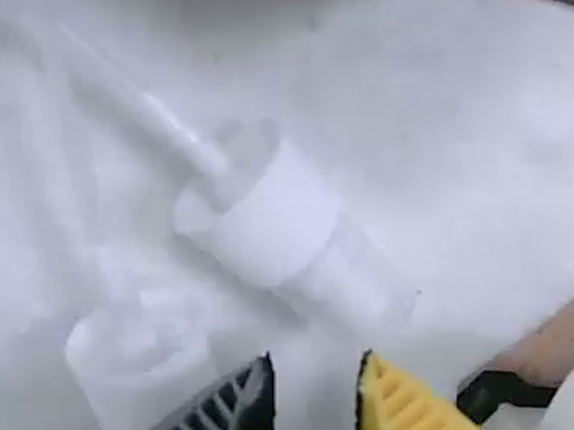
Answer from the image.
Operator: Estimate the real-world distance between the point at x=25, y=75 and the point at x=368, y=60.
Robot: 0.058 m
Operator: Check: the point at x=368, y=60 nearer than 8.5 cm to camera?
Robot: no
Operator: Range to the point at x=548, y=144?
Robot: 0.141 m
